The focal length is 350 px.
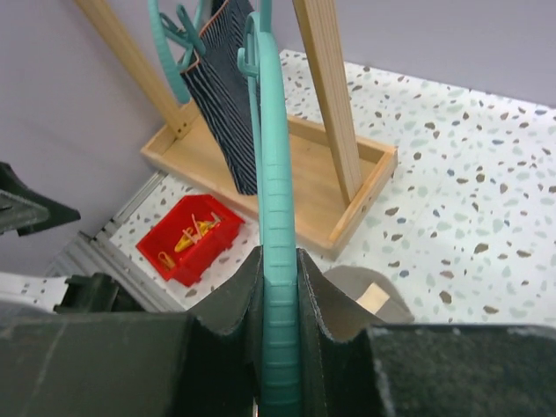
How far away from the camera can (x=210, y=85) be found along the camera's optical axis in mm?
407

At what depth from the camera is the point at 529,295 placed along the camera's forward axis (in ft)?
1.62

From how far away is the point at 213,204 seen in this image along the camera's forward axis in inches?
28.32

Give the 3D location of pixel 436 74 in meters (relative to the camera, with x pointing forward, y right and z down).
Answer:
(0.753, 0.349, -0.295)

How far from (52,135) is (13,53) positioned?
0.16 metres

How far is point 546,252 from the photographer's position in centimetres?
51.8

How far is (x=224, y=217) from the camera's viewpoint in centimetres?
69.3

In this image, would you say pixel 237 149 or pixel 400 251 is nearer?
pixel 237 149

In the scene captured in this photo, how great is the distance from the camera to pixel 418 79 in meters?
0.78

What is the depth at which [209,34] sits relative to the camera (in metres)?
0.41

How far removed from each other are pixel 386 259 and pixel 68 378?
0.60 metres

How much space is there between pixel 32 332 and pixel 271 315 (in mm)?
82

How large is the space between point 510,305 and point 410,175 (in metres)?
0.28

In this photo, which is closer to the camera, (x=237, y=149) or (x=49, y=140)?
(x=237, y=149)

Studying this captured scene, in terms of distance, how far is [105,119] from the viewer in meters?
0.79

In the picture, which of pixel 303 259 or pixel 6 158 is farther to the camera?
pixel 6 158

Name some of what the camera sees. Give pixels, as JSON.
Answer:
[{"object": "clamped teal hanger", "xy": [271, 157]}]

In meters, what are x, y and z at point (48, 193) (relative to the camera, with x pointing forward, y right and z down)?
(0.758, -0.500, -0.032)
